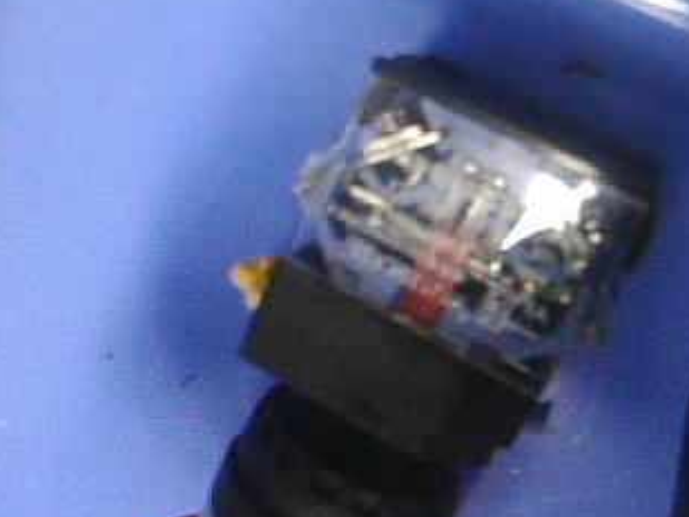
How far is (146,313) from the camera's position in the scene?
0.557 feet

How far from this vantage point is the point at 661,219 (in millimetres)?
142

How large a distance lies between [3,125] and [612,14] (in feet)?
0.326

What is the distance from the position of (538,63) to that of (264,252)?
48 millimetres

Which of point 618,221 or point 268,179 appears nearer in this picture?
point 618,221

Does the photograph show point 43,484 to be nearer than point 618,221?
No

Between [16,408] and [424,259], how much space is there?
92 millimetres

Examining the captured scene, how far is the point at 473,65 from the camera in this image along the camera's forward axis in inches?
5.69

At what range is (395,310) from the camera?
122 millimetres

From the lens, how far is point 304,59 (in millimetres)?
153

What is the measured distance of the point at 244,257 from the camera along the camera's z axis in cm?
16.2

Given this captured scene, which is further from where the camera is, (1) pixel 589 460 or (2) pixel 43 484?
(2) pixel 43 484

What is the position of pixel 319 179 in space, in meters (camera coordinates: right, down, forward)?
(-0.003, -0.009, 0.123)

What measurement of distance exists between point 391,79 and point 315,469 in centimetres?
4.7

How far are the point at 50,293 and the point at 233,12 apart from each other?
2.17 inches

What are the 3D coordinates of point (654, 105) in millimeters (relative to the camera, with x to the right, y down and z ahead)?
(38, -19, 137)

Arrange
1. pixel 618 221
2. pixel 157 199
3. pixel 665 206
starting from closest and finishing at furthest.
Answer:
pixel 618 221, pixel 665 206, pixel 157 199

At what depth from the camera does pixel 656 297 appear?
144 millimetres

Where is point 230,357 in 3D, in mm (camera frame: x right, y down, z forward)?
(-17, 15, 167)

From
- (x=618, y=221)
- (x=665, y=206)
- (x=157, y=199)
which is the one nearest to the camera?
(x=618, y=221)

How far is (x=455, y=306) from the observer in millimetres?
120

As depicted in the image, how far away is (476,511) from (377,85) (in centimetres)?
6.8

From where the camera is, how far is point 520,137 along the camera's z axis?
116mm
